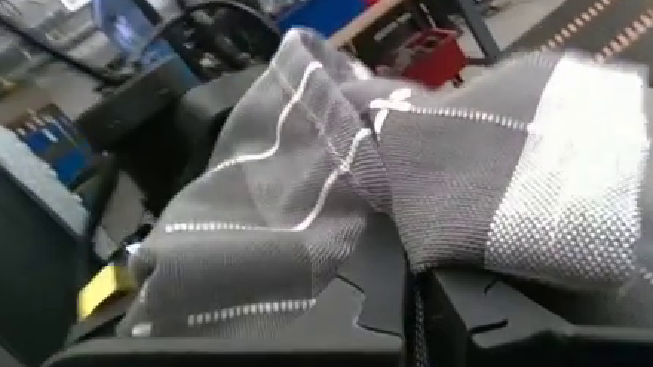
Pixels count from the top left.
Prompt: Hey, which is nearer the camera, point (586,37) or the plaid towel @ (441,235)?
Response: the plaid towel @ (441,235)

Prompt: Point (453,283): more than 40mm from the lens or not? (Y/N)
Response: Y

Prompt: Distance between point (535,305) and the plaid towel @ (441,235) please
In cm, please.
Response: 2.1cm

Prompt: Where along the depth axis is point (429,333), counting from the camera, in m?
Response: 0.081m

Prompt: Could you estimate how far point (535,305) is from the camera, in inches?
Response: 2.6in

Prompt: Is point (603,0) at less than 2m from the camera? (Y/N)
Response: N

